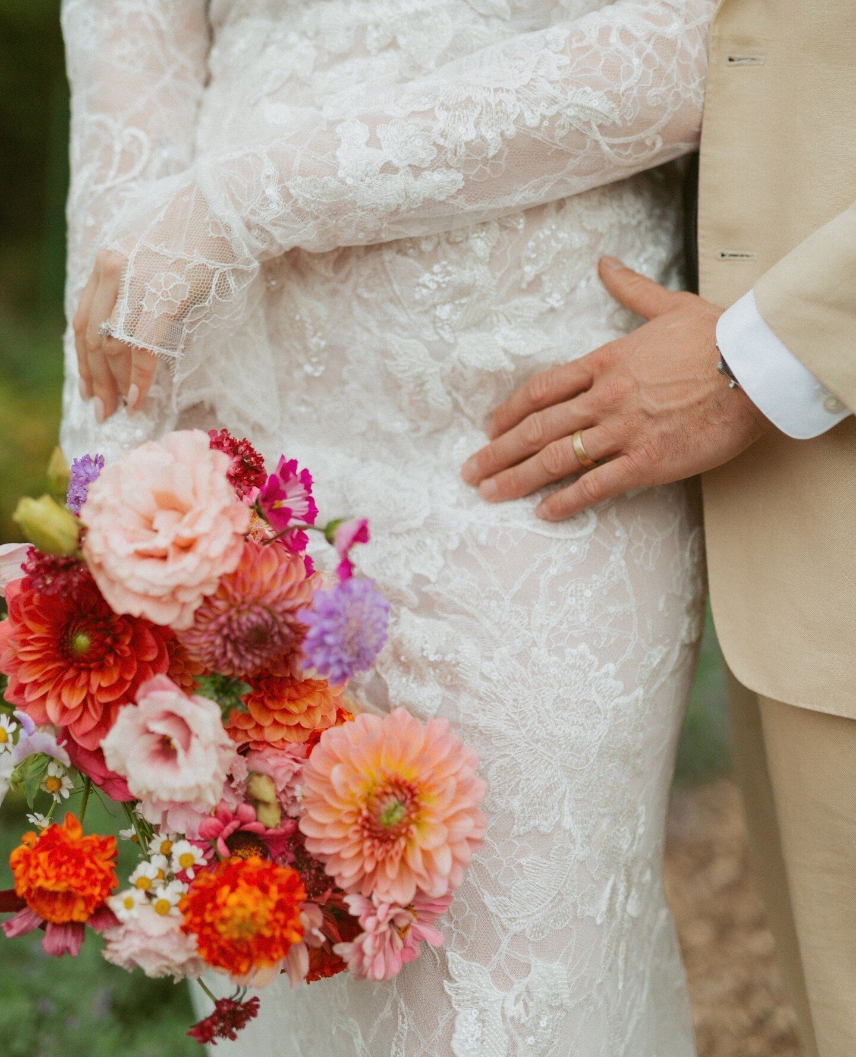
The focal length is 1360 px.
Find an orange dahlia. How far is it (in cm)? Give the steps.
Location: (393, 805)
Edges: (351, 723), (437, 896)
Apparent span = √((437 - 351)² + (896 - 723)²) = 193 px
Actual span ≈ 10.5 cm
Depth = focal length × actual span / apparent span = 1360 × 10.5 / 193 = 74.0 cm
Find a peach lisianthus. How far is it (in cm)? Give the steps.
Location: (163, 528)
Edges: (139, 615), (190, 431)
Apparent span = √((190 - 139)² + (615 - 431)²) = 191 px
Actual span ≈ 9.5 cm
Depth = focal length × actual span / apparent span = 1360 × 9.5 / 191 = 67.6 cm
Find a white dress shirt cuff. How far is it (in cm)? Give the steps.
Location: (775, 374)
Edges: (723, 313), (824, 433)
Apparent span = √((824 - 723)² + (433 - 313)²) = 157 px
Actual span ≈ 10.3 cm
Depth = focal length × actual span / apparent span = 1360 × 10.3 / 157 = 89.2 cm
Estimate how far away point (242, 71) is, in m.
1.039
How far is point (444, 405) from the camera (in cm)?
98.5
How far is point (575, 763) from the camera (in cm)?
94.1
